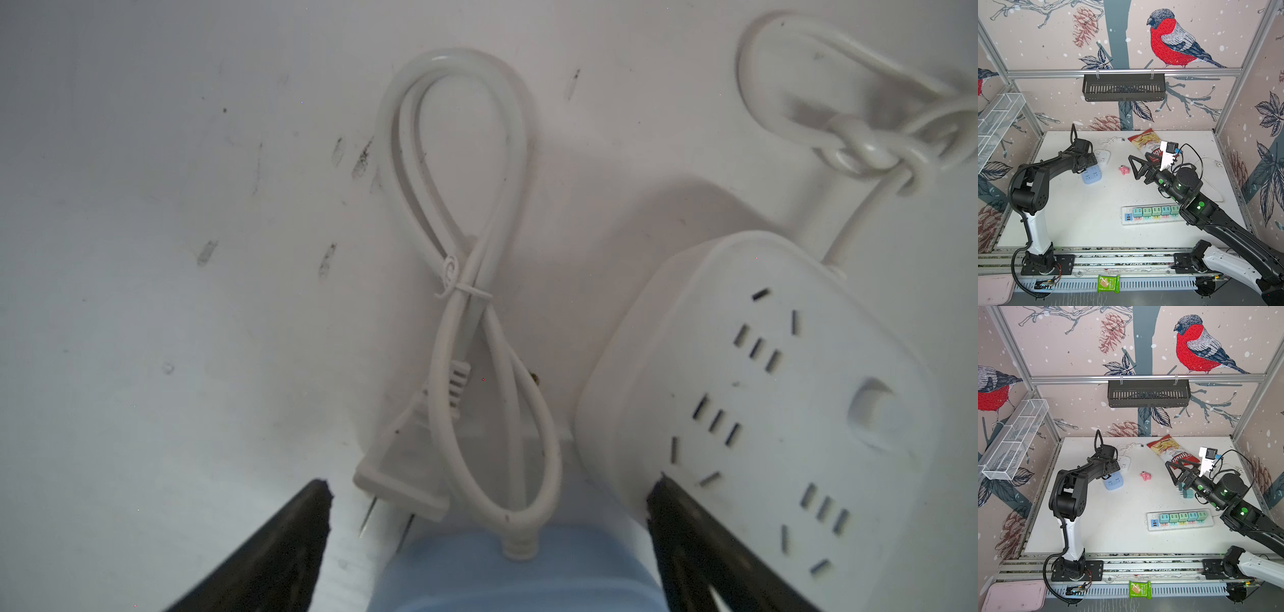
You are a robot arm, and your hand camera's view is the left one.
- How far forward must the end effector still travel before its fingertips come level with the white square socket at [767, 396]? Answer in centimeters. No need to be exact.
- Approx. 2 centimeters
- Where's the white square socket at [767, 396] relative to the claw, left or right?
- Right
